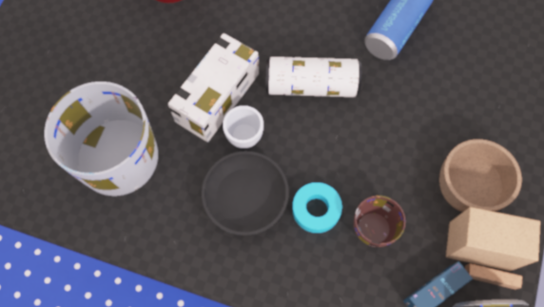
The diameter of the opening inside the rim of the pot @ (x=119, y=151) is 12.3 cm.
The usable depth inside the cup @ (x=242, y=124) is 3.7 cm.
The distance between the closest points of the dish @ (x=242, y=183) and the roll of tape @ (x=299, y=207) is 0.8 cm.
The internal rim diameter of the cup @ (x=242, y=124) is 4.9 cm.
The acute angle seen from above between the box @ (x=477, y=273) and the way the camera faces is 76°.
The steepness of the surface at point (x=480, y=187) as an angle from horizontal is 0°.
